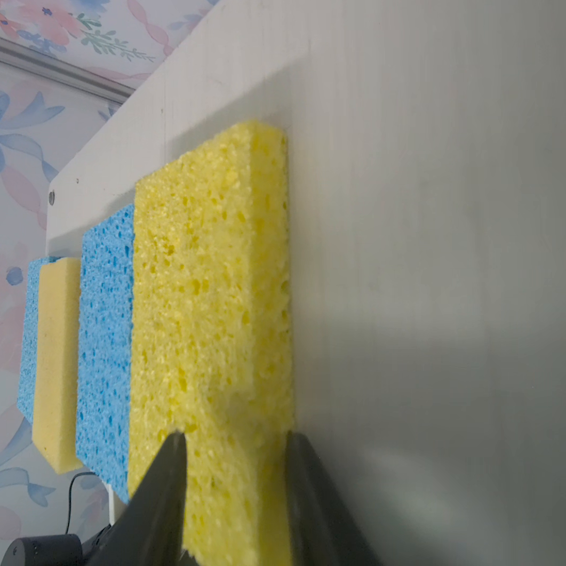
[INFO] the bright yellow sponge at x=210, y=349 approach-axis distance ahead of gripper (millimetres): 17
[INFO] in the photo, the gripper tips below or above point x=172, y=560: above
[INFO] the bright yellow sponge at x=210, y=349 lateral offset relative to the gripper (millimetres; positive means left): 9
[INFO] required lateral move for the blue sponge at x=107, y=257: left
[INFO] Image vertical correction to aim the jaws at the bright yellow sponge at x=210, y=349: up
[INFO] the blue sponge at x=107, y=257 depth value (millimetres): 181
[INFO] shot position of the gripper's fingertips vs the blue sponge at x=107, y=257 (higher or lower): lower
